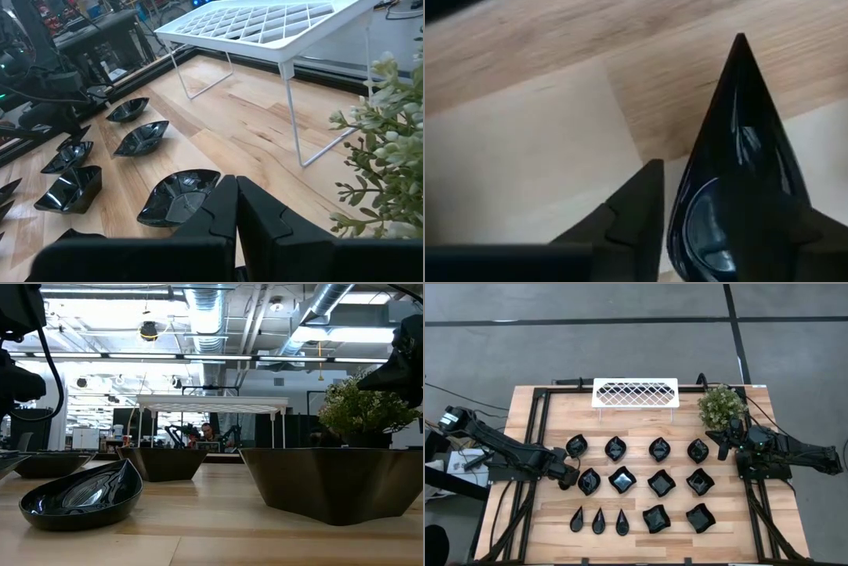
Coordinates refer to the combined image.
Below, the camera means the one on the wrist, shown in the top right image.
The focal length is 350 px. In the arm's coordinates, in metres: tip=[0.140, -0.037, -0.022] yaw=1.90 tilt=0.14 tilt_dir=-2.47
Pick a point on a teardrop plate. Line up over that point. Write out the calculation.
Teardrop plate: at (739, 162)
Where the gripper would land: (694, 177)
Gap right in the picture ≈ 0.014 m
Gap up in the picture ≈ 0.006 m
Picture right, in the arm's axes = (cos(yaw), sin(yaw)) = (cos(1.90), sin(1.90)) = (-0.323, 0.946)
Picture up, in the arm's axes = (-sin(yaw), cos(yaw)) = (-0.946, -0.323)
Move = gap right × picture right + gap up × picture up = 0.014 × (-0.323, 0.946) + 0.006 × (-0.946, -0.323) = (-0.010, 0.011) m
Target = tip + move = (0.140, -0.037) + (-0.010, 0.011) = (0.130, -0.026) m
Length of the move = √((-0.010)² + 0.011²) = 0.015 m
Lined up to begin with (within 0.02 m)? 0.015 < 0.02, so yes
